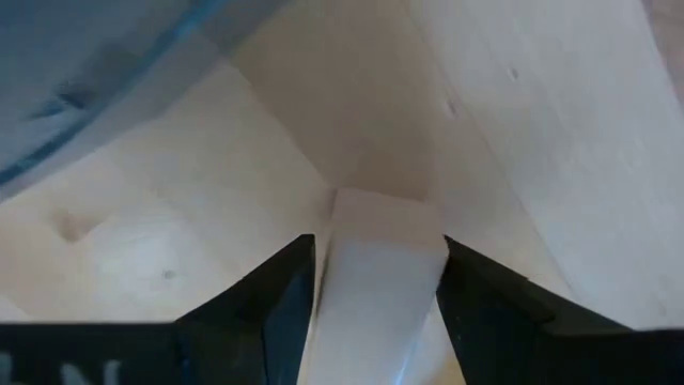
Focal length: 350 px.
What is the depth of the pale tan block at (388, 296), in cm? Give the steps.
Physical span ≈ 2.9 cm
Opposite edges: (323, 285), (432, 304)
Span in pixels = √((432 - 323)² + (304 - 285)²) = 111 px
Depth = focal length × physical span / span in pixels = 350 × 2.9 / 111 = 9.1 cm
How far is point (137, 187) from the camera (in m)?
0.12
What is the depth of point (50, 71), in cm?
10.3
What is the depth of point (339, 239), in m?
0.08
